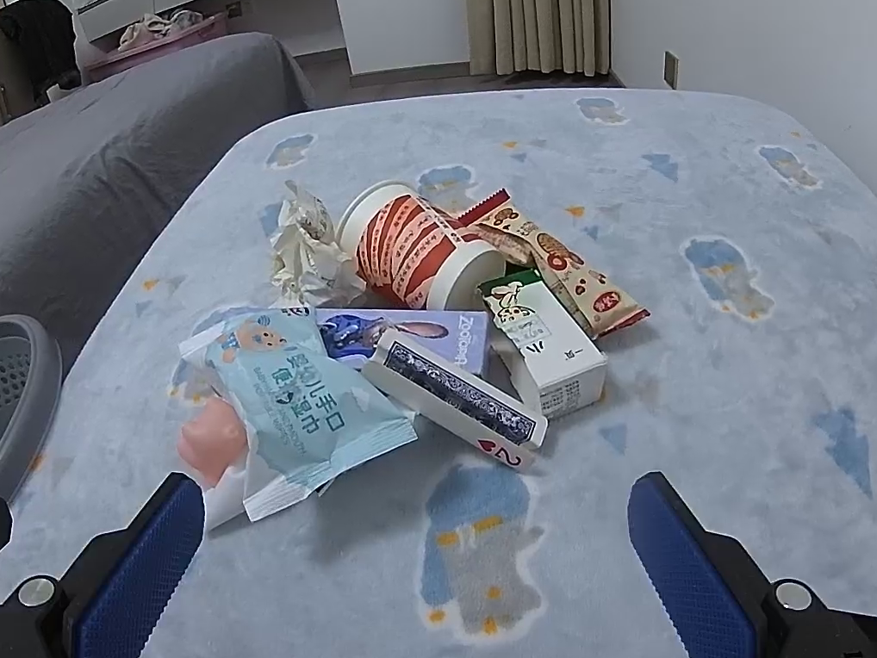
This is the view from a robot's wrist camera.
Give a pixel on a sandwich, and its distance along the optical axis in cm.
I don't see a sandwich.
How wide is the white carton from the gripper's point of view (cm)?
4 cm
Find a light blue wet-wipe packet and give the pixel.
(x=301, y=412)
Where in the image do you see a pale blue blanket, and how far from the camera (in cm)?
(x=714, y=412), 24 cm
